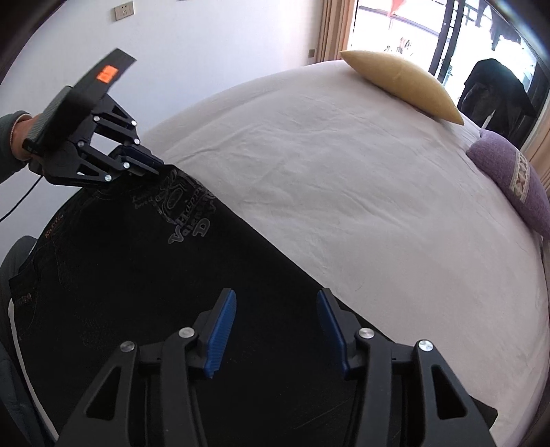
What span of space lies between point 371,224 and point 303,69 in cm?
55.5

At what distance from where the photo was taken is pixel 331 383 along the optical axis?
0.15 m

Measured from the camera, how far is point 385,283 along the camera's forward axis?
0.19 metres

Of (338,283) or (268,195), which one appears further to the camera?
(268,195)

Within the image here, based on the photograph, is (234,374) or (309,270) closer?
(234,374)

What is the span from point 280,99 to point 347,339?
0.42 metres

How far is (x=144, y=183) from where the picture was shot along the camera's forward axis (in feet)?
0.74

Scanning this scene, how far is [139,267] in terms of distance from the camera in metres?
0.19

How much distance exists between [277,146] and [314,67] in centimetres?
48.6

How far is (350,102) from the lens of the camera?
0.38 m

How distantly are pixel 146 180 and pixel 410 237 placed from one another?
341 mm

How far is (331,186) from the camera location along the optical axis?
9.85 inches

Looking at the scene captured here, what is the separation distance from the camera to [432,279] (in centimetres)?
19.7

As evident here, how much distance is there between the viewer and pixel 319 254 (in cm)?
20.5

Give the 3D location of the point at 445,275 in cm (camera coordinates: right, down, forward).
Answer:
(21.6, 4.8, 20.0)

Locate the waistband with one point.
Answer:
(52, 221)

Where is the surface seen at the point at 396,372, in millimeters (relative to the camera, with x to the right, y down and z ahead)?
(50, 56, 63)
